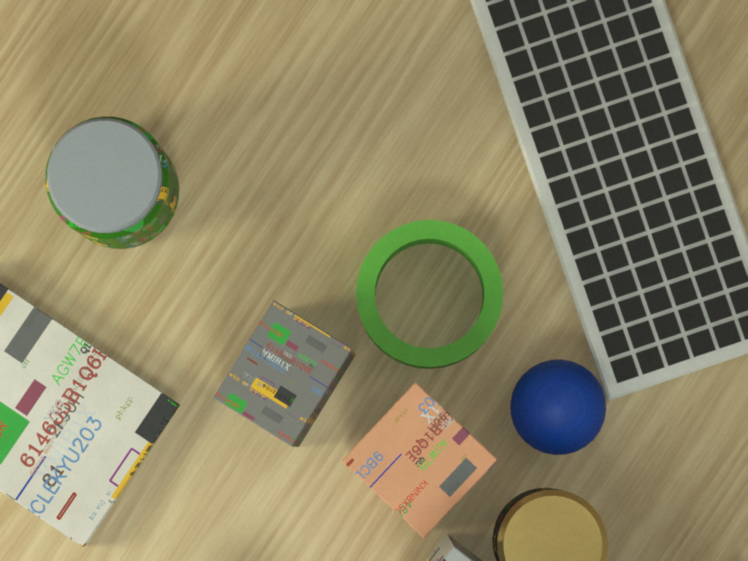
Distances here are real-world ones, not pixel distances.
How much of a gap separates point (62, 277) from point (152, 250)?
0.219ft

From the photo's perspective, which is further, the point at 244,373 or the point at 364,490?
the point at 364,490

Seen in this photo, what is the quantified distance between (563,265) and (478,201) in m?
0.077

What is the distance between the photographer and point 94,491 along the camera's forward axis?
1.997 meters

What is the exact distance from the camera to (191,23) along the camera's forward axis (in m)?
2.034

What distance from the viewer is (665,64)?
2.012 meters

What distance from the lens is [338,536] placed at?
201.1 cm

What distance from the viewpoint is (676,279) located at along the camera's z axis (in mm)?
2006

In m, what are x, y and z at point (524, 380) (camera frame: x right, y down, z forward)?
(0.104, 0.069, 1.970)

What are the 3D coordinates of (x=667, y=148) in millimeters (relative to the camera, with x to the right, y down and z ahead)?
(207, -93, 2008)

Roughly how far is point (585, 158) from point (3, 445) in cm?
45.6

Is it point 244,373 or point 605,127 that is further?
point 605,127

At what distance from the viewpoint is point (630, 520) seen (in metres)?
2.010

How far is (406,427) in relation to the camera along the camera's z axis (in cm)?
180.9

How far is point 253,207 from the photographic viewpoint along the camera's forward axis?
202.6 centimetres

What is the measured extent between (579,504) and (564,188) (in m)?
0.239

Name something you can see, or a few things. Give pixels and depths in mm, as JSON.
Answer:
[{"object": "jar", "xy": [112, 182], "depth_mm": 1906}, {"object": "ball", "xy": [558, 407], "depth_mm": 1948}]
